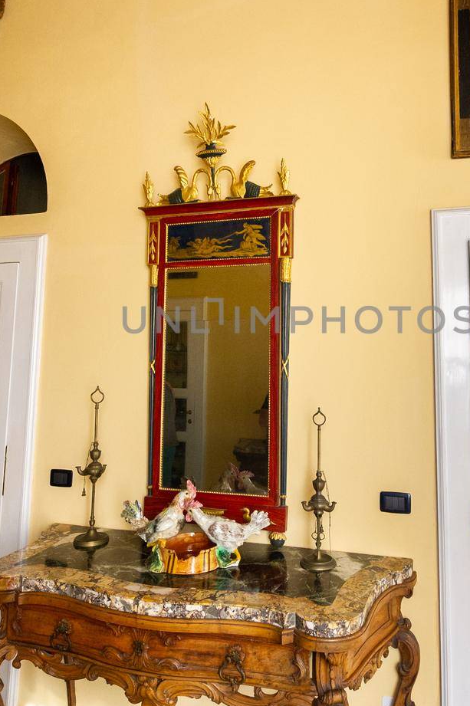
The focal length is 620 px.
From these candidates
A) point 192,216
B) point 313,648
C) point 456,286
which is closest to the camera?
point 313,648

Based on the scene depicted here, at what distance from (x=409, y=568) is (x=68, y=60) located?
2953 millimetres

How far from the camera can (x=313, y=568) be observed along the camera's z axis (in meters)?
2.28

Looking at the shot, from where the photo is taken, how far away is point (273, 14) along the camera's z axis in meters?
2.77

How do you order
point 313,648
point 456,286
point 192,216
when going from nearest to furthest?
point 313,648
point 456,286
point 192,216

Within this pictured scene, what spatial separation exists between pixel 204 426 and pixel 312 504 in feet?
2.09

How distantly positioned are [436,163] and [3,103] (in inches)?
94.5

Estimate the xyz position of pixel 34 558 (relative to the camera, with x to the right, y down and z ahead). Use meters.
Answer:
(-0.76, 0.78, 2.53)

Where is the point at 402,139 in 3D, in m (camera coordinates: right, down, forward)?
(0.70, -0.90, 2.50)

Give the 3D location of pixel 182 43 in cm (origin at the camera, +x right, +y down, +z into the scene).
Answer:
(-25, -152, 298)

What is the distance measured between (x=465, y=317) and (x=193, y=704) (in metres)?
1.97

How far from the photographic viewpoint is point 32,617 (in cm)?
235

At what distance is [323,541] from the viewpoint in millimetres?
2555

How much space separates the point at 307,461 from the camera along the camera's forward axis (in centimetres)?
261

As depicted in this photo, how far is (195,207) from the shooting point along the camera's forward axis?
2833 mm

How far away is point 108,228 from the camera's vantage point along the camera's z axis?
309 cm

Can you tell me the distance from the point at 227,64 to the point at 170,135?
43cm

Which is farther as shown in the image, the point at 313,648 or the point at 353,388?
the point at 353,388

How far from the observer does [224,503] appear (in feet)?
8.86

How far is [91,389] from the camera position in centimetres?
310

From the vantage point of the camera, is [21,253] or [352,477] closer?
[352,477]

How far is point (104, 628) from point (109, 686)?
94cm
